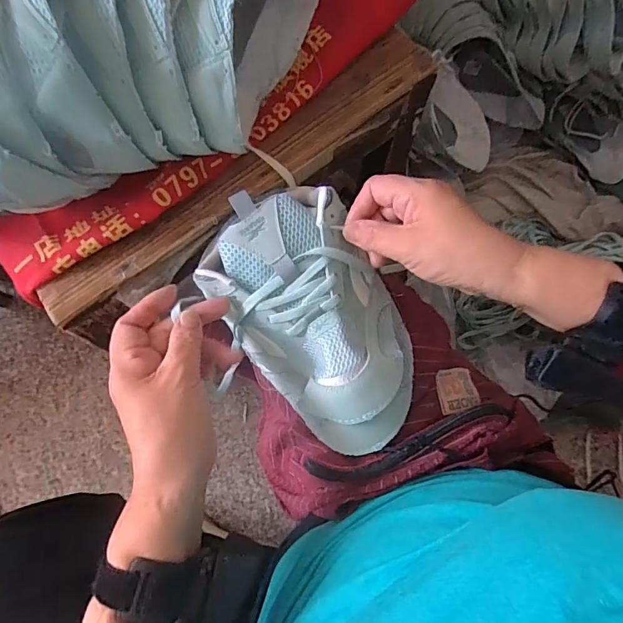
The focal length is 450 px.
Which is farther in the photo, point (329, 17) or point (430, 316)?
point (430, 316)

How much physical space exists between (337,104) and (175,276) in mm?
222

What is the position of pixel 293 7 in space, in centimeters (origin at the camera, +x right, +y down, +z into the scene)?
(-1.6, -27.7, 40.7)

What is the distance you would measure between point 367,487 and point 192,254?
9.75 inches

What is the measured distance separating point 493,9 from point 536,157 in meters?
0.27

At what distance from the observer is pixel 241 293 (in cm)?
35.8

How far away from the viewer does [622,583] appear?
6.94 inches

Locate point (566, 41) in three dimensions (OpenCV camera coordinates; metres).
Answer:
(0.356, -0.377, 0.625)

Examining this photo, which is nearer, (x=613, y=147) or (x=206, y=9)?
(x=206, y=9)

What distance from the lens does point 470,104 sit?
2.532ft

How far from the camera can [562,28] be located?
2.069ft

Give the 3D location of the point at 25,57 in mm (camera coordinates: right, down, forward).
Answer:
(-172, -152, 268)

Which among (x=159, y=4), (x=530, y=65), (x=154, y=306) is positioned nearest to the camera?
(x=159, y=4)

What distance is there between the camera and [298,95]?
41.6 cm

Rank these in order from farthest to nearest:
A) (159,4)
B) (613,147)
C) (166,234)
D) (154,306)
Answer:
(613,147)
(166,234)
(154,306)
(159,4)

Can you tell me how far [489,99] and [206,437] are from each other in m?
0.80

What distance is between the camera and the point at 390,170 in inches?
22.14

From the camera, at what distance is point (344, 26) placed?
1.370 feet

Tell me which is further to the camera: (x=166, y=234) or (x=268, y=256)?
(x=166, y=234)

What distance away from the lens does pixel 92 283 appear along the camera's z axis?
0.38m

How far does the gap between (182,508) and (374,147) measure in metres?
0.41

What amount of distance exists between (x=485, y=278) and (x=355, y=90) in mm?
243

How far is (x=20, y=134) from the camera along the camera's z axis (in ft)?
0.95
